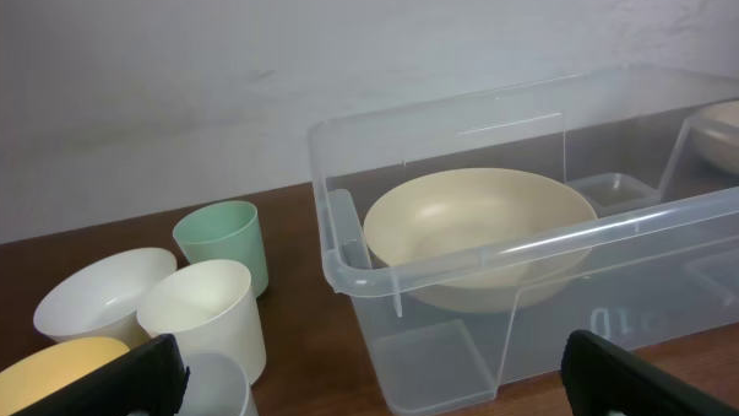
Distance of point (658, 33) from camera < 84 centimeters?
A. No B. Yes
Answer: B
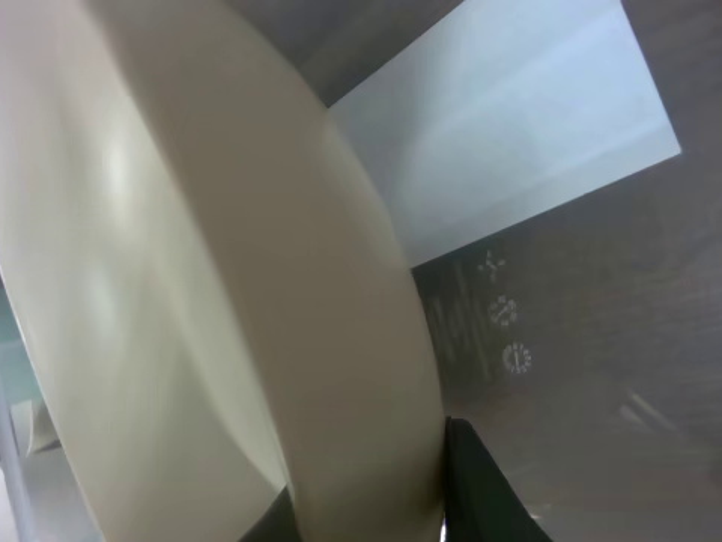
Distance of point (244, 217) from camera < 10 centimeters?
A. Yes B. No
Answer: A
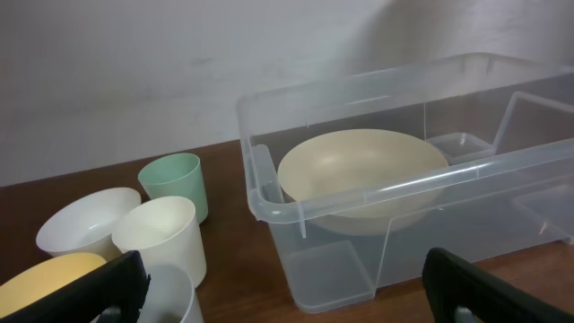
Distance of point (334, 307) from camera < 11 centimeters?
A. Yes B. No
Answer: B
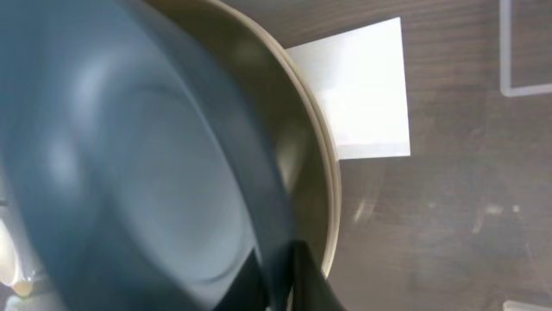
Distance of point (466, 227) from camera < 9 centimeters?
A. Yes B. No
Answer: B
